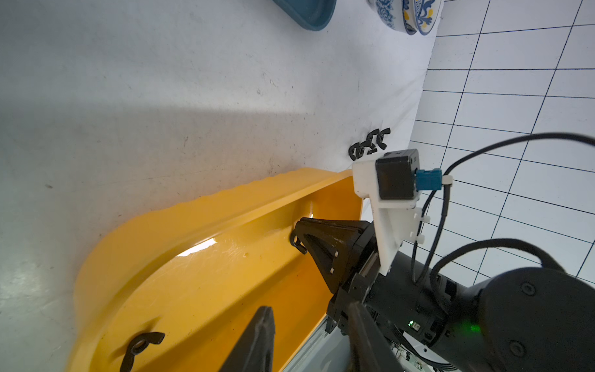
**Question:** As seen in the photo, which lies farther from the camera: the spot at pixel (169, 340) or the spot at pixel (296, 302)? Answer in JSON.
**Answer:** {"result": "spot at pixel (296, 302)"}

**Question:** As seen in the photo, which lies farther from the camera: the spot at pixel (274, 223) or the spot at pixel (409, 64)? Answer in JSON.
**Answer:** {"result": "spot at pixel (409, 64)"}

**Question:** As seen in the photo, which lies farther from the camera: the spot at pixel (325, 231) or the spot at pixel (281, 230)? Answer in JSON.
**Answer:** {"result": "spot at pixel (281, 230)"}

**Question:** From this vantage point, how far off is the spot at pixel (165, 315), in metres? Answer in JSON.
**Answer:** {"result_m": 0.170}

